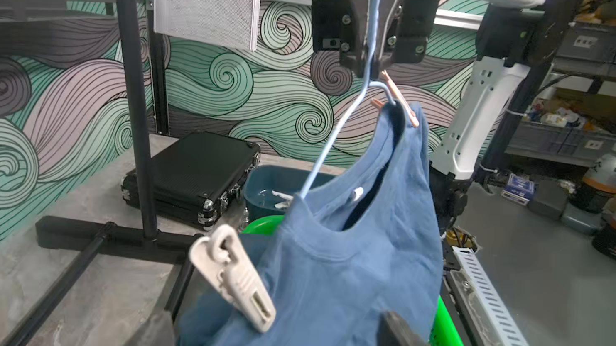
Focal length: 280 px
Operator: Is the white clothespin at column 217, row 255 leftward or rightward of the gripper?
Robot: It's left for the white clothespin at column 217, row 255.
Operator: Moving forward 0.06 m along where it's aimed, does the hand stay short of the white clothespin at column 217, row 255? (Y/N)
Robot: N
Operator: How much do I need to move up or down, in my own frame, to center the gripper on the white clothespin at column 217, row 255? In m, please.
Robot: Looks like 0.004 m up.
